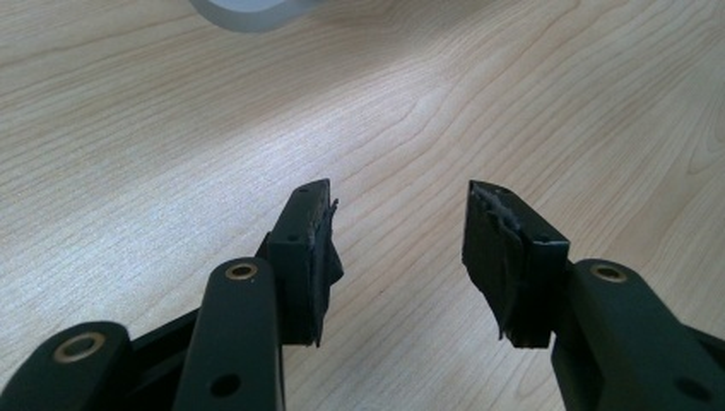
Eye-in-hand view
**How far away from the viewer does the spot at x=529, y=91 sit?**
20.6 cm

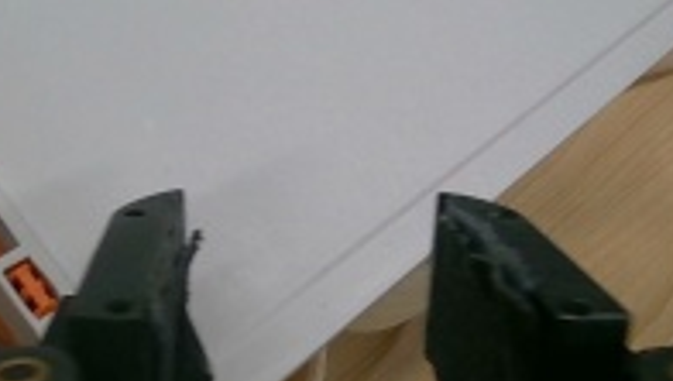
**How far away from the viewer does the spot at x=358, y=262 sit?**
13.7 cm

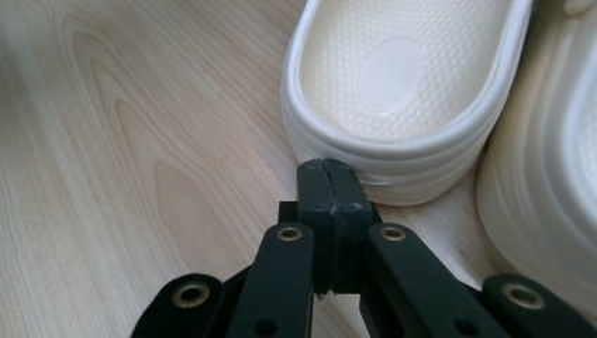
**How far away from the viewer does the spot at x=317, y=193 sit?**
8.6 cm

